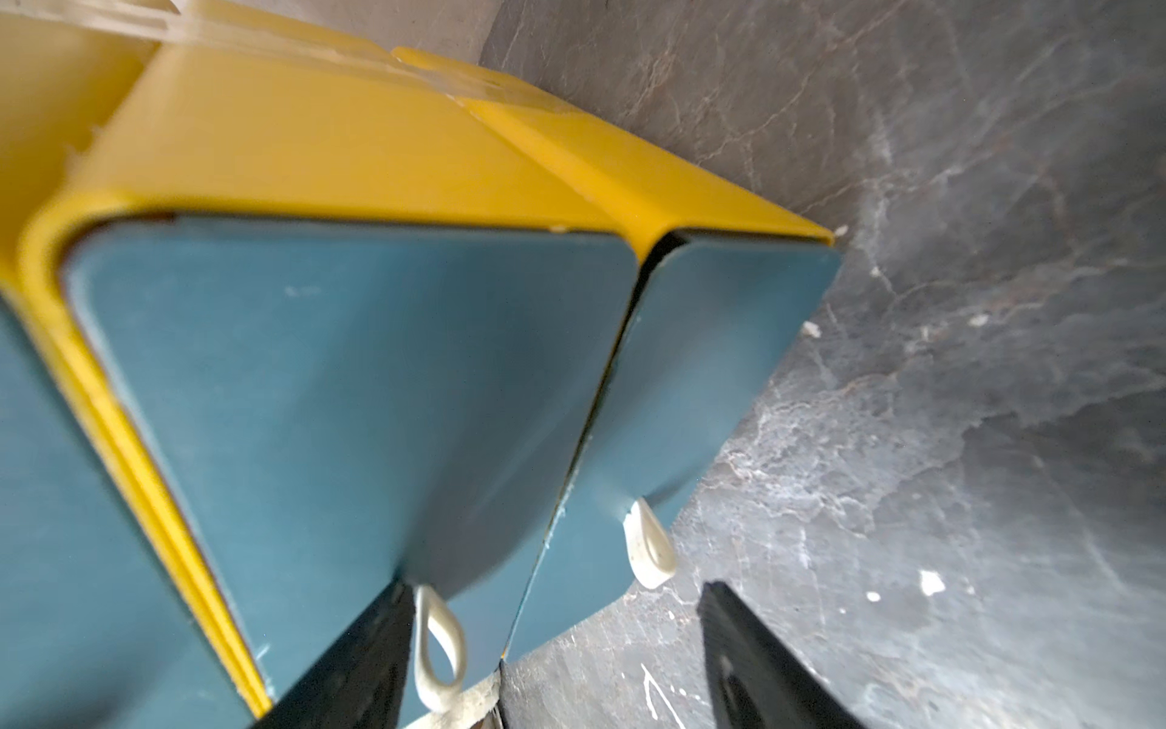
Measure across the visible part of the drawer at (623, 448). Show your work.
Real size ≈ 12.6 cm
Edges: (524, 599), (764, 236)
Apparent size = √((764 − 524)² + (599 − 236)²) = 435 px
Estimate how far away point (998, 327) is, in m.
0.091
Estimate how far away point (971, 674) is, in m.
0.102
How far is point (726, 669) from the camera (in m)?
0.075
